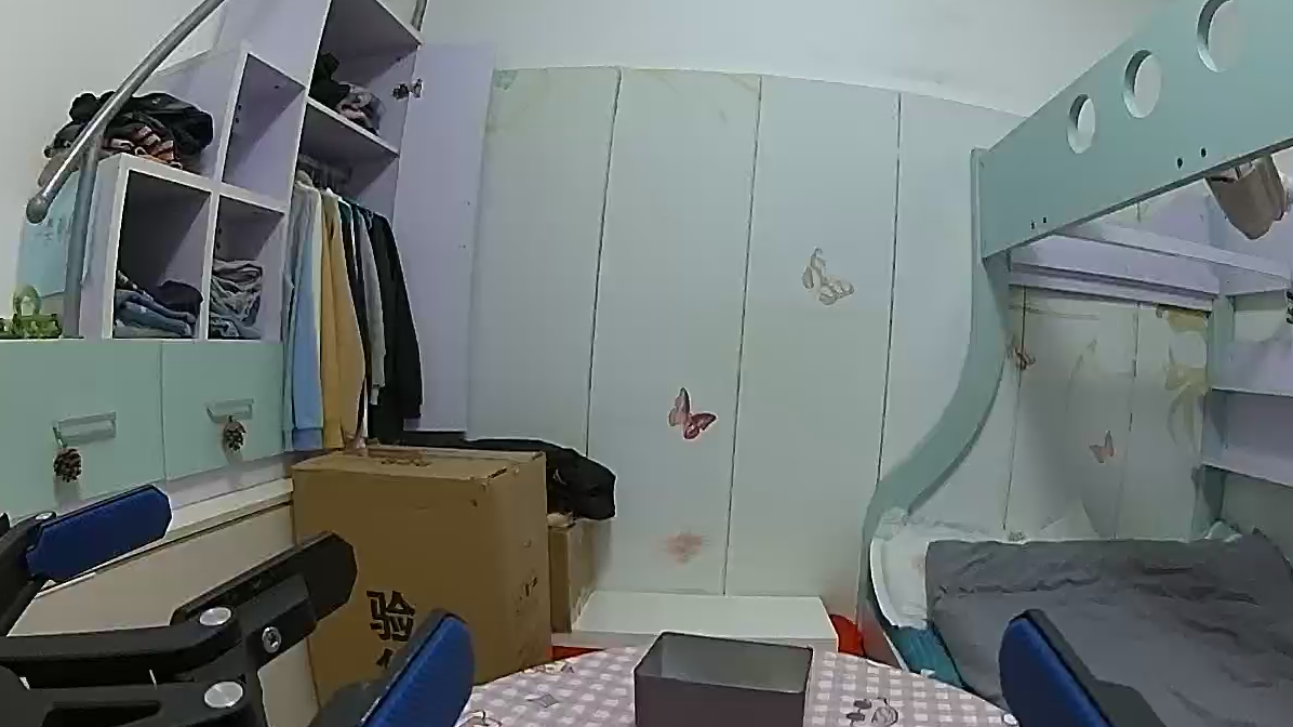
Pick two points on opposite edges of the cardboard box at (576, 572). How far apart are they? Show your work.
Actual span ≈ 24.1 cm
Opposite edges: (576, 519), (576, 618)
Span in the image = 618 - 519 = 99 px
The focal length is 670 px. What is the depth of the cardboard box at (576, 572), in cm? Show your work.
Depth = focal length * actual span / span in the image = 670 * 24.1 / 99 = 163.1 cm
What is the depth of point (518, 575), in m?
1.152
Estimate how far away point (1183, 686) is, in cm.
90.7
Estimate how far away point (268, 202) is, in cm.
105.8
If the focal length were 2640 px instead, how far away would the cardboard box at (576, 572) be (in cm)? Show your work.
Depth = focal length * actual span / span in the image = 2640 * 24.1 / 99 = 642.7 cm
